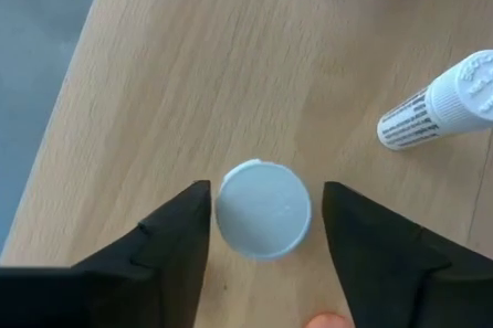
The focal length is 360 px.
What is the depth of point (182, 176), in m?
0.162
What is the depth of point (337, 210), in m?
0.093
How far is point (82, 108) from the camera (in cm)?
17.5
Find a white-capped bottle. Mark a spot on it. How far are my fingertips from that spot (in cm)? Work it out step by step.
Where the fingertips would meet: pixel (274, 199), depth ≈ 11.0 cm
White-capped bottle: pixel (262, 209), depth ≈ 9.5 cm
Forward = object depth − fingertip depth = 9.5 − 11.0 = -1.5 cm
Right of the fingertips ≈ -0.4 cm
Down from the fingertips ≈ 0.0 cm
Straight-line distance = √(forward² + right² + down²) = √((-1.5)² + (-0.4)² + 0.0²) = 1.6 cm
